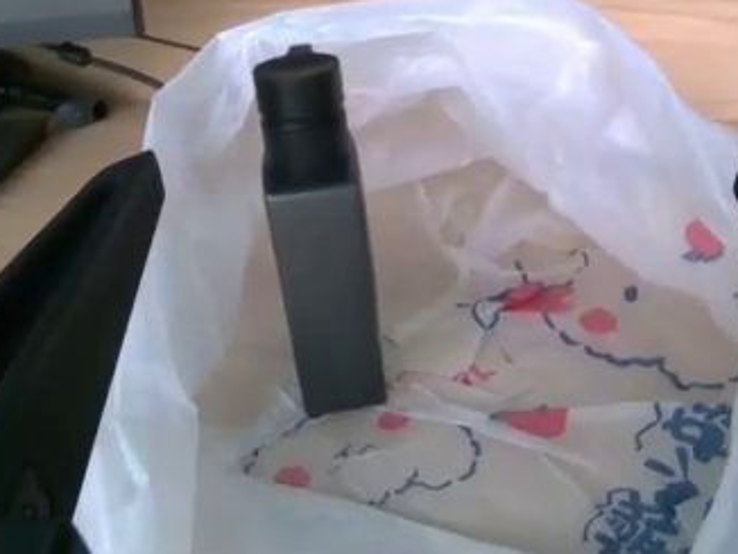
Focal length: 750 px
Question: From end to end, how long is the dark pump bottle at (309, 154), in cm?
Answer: 14.4 centimetres.

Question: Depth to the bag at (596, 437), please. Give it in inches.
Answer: 11.0 inches.

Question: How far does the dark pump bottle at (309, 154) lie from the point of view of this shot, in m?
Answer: 0.271 metres.

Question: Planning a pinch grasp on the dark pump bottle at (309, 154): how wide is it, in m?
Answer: 0.034 metres.

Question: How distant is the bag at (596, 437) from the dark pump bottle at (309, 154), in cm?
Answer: 15.0 centimetres.

